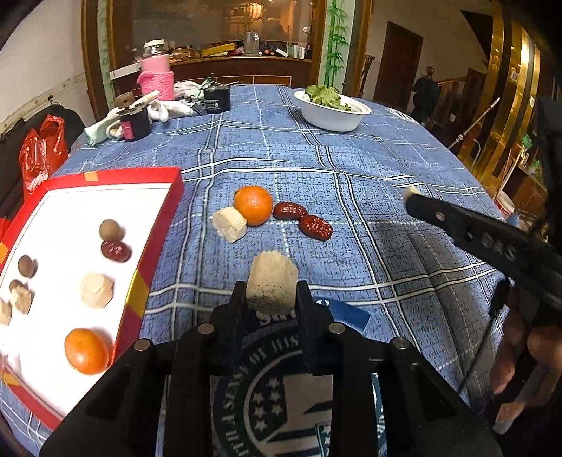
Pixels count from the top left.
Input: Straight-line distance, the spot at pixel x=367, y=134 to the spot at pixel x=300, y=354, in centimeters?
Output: ~40.9 centimeters
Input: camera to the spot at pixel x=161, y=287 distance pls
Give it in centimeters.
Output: ~14.3 centimeters
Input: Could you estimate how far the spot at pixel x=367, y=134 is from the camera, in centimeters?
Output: ~37.2 centimeters
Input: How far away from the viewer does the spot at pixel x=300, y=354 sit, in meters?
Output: ~0.122 meters
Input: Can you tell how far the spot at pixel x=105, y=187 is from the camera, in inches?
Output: ~8.2 inches
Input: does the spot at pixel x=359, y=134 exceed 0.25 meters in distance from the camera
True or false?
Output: True
